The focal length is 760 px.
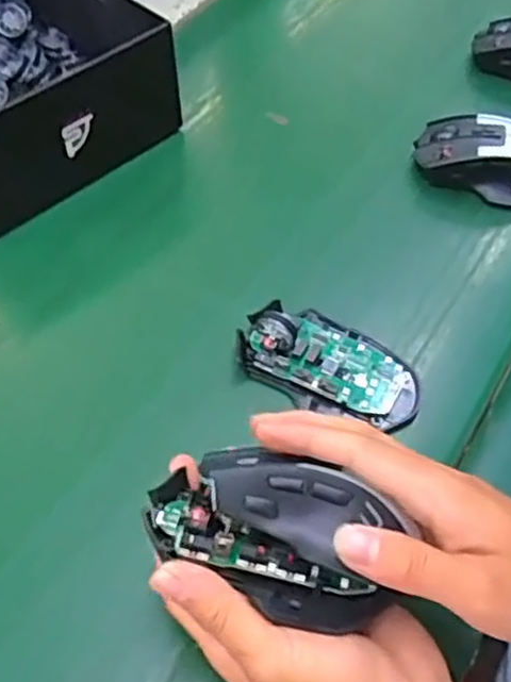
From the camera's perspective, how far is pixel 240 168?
0.62 m

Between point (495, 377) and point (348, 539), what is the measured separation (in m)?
0.22

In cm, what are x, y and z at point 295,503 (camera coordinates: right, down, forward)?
(1.8, 6.9, 32.0)

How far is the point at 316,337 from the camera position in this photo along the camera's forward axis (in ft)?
1.58

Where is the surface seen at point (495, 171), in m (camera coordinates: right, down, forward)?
(0.179, -0.125, 0.549)

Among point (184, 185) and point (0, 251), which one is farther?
point (184, 185)

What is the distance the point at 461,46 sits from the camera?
0.69 metres

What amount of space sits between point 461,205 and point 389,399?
0.19m

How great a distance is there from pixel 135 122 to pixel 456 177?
0.813 feet

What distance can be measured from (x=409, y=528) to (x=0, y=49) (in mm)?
527

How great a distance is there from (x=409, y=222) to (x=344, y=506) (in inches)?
12.20

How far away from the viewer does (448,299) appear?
20.17 inches

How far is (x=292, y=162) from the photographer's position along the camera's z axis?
0.63 m

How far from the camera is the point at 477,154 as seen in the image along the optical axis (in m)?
0.55

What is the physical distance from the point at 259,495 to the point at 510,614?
0.11 metres

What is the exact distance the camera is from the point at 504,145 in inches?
21.66

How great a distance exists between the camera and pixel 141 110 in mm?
583

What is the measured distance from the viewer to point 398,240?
563 millimetres

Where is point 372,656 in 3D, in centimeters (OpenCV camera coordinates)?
(4.8, 12.8, 30.2)
